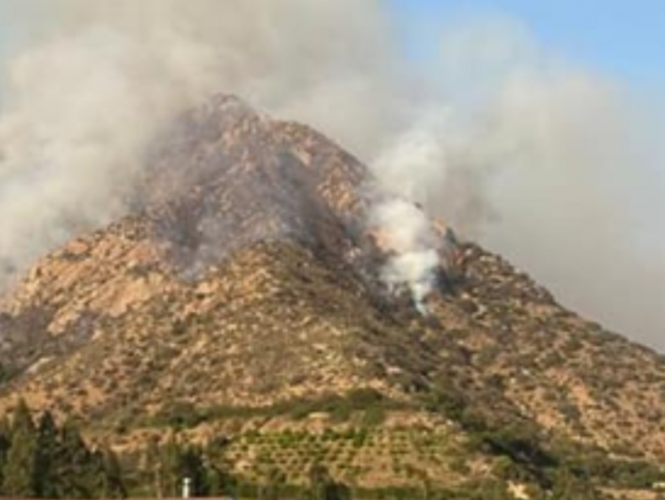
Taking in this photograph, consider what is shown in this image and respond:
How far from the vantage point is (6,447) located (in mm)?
70696

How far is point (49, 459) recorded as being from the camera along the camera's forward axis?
66.9 meters

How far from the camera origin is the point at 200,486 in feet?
234

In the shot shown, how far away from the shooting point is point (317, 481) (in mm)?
73285

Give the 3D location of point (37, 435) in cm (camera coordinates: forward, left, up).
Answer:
(6809, 1519, -956)

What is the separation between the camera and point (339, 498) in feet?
243

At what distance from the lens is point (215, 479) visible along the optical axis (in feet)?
245

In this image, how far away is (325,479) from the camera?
252 feet

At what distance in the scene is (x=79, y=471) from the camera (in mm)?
66917

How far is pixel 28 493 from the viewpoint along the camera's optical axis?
6366 cm
